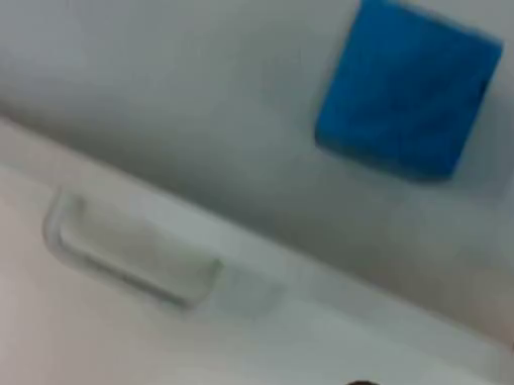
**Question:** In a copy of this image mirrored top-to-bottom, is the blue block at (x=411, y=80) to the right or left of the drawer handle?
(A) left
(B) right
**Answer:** B

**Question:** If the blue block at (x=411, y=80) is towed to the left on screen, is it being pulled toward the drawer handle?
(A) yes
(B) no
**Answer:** A

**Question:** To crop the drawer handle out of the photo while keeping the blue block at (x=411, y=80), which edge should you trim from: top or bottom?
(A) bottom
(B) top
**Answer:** A

